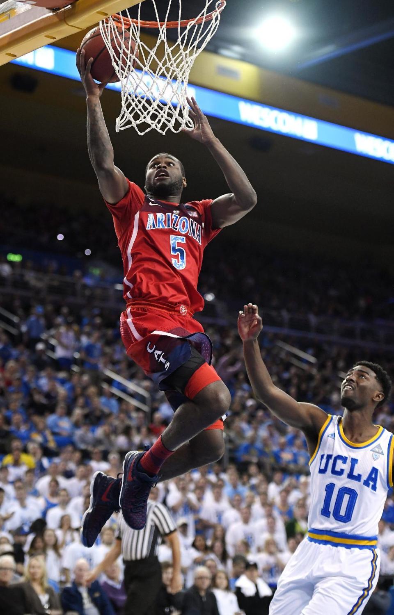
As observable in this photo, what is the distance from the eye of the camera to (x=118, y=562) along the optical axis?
8.63 m

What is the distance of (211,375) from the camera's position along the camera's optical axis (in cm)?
404

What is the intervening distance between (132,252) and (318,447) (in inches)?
65.3

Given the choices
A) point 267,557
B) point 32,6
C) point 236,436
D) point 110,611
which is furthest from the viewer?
point 236,436

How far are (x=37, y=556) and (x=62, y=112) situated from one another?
10063 millimetres

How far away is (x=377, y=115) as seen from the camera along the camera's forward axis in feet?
52.6

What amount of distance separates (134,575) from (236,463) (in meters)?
5.53

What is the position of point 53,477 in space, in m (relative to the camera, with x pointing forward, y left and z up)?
(9.37, 1.67, -1.99)

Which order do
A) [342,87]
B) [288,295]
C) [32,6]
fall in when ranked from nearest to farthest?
[32,6], [342,87], [288,295]

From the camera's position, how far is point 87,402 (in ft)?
40.0

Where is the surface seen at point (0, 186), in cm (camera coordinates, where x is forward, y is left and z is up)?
(1928, 472, 292)

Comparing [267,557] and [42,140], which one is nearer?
[267,557]

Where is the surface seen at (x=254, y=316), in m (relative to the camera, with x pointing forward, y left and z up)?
(4.84, -0.35, -0.05)

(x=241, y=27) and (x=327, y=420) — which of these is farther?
(x=241, y=27)

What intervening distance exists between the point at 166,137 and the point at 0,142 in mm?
4093

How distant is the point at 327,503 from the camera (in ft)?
15.3

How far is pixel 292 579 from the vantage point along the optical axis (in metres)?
4.53

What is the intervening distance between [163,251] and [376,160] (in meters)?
13.6

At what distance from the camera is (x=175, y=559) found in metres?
7.47

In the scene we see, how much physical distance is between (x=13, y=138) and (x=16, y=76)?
382cm

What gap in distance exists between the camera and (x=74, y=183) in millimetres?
20594

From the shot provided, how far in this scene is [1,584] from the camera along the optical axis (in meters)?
7.23
